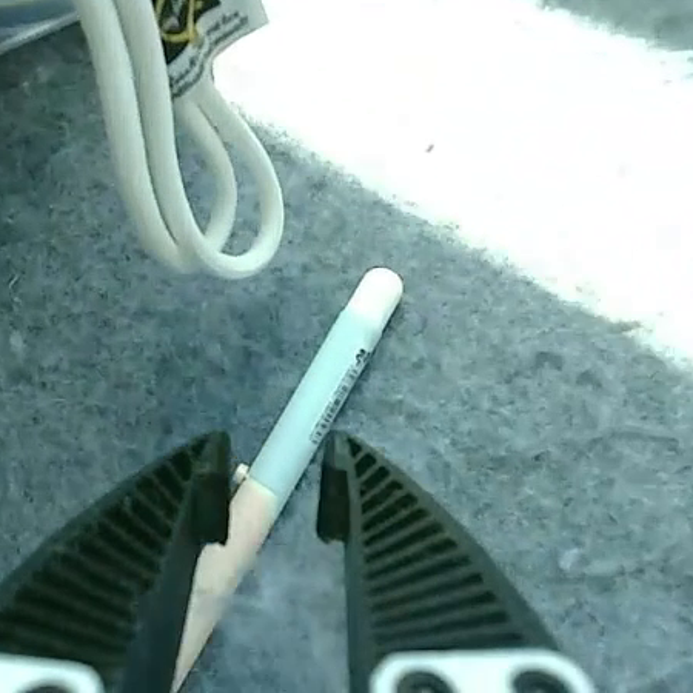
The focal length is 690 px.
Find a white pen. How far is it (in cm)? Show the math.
Position in the image: (270, 481)
Edge pixels: (252, 463), (293, 487)
Span in pixels = √((293 − 252)² + (487 − 463)²) = 48 px
True span ≈ 1.2 cm
Distance = focal length × true span ÷ span in pixels = 690 × 1.2 ÷ 48 = 17.2 cm
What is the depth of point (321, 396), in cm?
17.5
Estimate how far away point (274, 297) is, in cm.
19.4
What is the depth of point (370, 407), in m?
0.181
